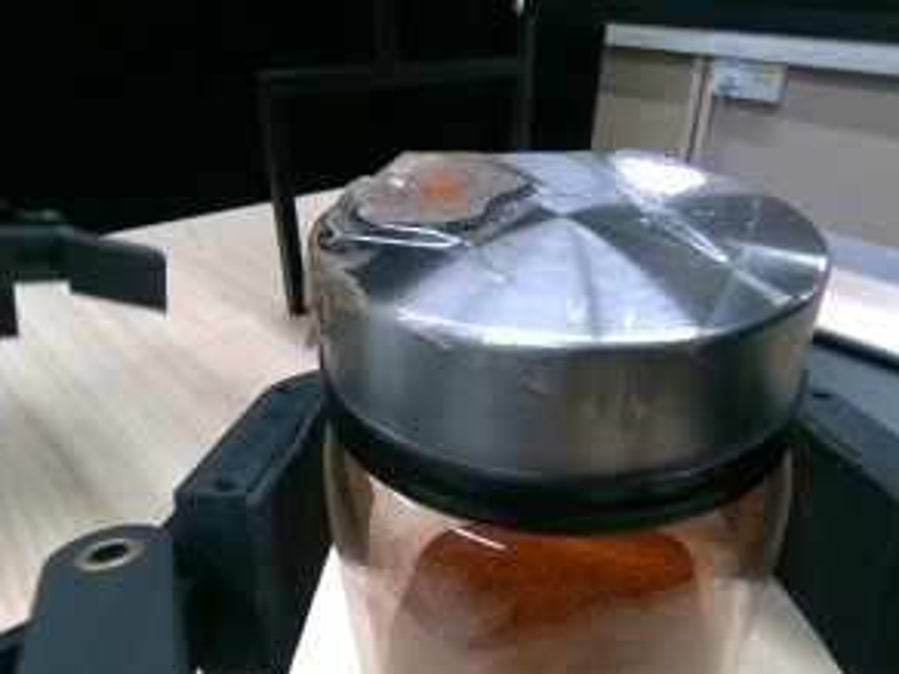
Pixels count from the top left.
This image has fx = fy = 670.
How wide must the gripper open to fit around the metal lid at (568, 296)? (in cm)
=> 5.1 cm
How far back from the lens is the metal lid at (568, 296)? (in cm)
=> 6.7 cm
